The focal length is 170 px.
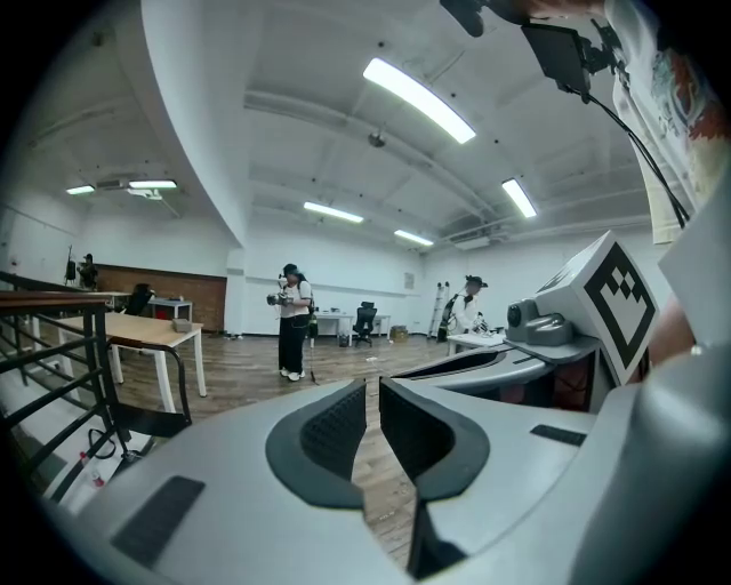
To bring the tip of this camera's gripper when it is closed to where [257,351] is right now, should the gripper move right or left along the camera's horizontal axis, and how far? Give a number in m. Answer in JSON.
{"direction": "left", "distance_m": 2.134}

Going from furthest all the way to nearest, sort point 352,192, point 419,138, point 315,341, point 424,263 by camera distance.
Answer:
point 424,263 → point 315,341 → point 352,192 → point 419,138

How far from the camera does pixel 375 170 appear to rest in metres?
2.794

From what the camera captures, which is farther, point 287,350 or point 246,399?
point 287,350

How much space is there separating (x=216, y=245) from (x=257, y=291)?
5.178 feet

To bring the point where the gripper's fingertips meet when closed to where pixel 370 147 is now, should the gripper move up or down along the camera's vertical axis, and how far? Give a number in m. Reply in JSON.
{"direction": "up", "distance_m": 2.247}

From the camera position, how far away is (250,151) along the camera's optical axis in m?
2.137

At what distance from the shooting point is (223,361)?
2.111 metres

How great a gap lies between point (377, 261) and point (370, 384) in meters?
3.907

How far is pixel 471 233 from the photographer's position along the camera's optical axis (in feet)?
13.162

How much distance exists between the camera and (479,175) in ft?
8.308

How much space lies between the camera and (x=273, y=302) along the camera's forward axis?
1931 mm

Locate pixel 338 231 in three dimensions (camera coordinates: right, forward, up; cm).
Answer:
(-90.7, 477.4, 176.8)

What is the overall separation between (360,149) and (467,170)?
1.908 m

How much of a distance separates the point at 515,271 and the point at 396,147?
148.03 inches

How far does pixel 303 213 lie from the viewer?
394.1cm

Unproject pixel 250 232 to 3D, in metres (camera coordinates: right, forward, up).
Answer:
(-2.979, 3.711, 1.512)

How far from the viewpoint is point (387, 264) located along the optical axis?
5.547 m

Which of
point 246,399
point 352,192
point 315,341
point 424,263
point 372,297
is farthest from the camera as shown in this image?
point 424,263

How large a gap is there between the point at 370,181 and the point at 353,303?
3257 mm

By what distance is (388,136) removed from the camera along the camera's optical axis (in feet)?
6.332

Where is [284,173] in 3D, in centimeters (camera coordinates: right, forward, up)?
(-167.5, 281.8, 235.9)

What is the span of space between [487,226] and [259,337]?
619.7cm

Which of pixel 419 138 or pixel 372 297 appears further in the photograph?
pixel 372 297

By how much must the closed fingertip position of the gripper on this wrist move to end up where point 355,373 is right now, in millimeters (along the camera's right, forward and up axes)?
(-231, 2399, -1166)

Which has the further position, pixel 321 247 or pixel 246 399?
pixel 321 247

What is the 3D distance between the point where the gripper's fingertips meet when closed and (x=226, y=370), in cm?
283.8
